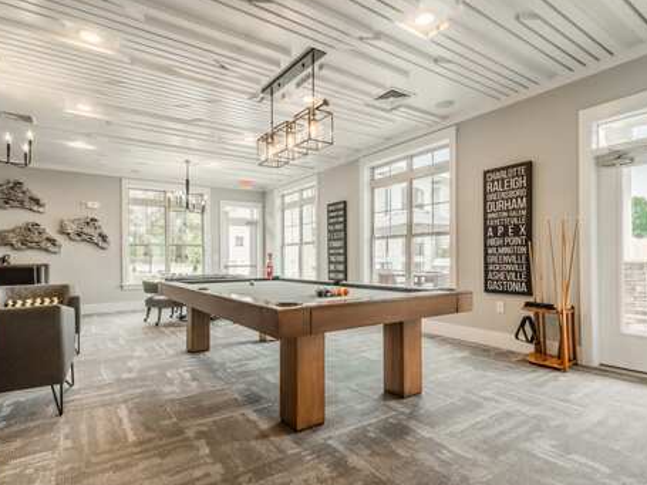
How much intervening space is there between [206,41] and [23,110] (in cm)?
283

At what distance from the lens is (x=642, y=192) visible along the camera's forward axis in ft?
11.6

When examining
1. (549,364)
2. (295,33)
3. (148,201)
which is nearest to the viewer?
(295,33)

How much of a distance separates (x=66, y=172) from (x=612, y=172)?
8.37 m

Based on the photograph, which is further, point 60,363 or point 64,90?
point 64,90

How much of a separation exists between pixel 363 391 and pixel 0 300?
347 cm

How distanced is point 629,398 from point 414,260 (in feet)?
10.1

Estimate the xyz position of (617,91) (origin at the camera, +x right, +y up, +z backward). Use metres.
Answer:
(2.66, 1.36, -3.57)

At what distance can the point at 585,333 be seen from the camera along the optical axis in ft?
12.1

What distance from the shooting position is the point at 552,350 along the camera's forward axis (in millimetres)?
3867

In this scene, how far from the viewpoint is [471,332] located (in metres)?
4.62

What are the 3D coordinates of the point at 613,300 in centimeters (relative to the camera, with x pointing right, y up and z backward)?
(273, -56, -363)

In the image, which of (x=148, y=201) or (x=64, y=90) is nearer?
(x=64, y=90)

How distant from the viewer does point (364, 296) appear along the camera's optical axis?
2.82 meters

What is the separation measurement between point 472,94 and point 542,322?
2535 millimetres

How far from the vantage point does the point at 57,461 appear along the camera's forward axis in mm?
1876

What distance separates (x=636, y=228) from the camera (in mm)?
3562

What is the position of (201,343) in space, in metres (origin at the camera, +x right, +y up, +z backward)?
(-1.39, -1.14, -4.12)

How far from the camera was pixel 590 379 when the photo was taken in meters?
3.27

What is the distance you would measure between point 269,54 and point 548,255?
11.0ft

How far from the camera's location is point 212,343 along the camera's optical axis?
4.53 m

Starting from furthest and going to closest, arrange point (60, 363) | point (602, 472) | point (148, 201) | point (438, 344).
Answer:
1. point (148, 201)
2. point (438, 344)
3. point (60, 363)
4. point (602, 472)

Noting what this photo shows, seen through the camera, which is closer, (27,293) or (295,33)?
(295,33)
